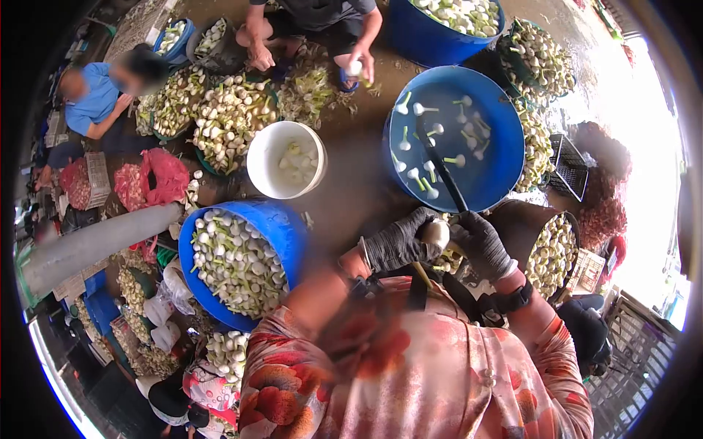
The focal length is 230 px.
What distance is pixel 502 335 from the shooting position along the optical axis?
8.85 inches

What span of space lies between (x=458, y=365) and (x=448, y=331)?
0.151 ft

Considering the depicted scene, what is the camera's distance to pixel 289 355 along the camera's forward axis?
23.6 centimetres

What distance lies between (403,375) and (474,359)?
0.284 feet

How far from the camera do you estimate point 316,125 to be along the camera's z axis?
1138mm

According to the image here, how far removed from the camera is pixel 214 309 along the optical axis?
902mm

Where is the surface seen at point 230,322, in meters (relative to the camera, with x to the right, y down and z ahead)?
(-0.620, 0.497, 0.934)

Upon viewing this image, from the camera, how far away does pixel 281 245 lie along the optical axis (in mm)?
845

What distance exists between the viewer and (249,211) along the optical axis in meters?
0.83

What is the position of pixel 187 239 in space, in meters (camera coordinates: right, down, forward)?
(-0.771, 0.072, 0.839)

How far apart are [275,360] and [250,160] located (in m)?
0.77

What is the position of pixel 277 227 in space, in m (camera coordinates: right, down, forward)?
(-0.314, 0.016, 0.904)

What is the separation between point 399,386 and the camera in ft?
0.53

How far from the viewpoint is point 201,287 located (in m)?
0.92

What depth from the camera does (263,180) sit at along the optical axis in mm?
853

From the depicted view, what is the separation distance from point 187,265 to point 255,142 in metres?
0.69

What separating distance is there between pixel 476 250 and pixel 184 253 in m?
1.13

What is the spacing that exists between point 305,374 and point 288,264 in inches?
26.59
